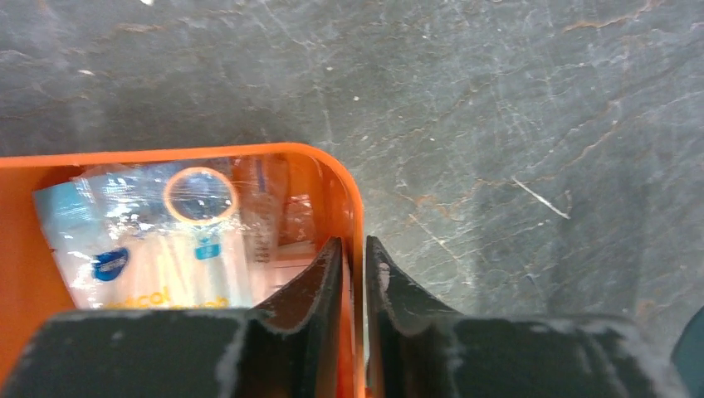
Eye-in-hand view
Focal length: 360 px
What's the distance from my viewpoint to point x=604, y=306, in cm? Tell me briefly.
The camera sees point x=604, y=306 at a depth of 33.0 cm.
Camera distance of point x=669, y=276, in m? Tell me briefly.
Point x=669, y=276 sits 0.342 m from the camera.
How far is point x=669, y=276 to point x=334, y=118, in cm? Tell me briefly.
The 3D distance between point x=669, y=276 and point x=334, y=118 comes to 35.6 cm.
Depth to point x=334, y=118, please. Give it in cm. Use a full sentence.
Seen from the camera, point x=334, y=118 lies at a depth of 24.3 cm.
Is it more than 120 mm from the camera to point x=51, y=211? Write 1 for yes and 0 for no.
1
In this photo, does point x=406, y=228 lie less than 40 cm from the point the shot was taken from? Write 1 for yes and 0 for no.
1
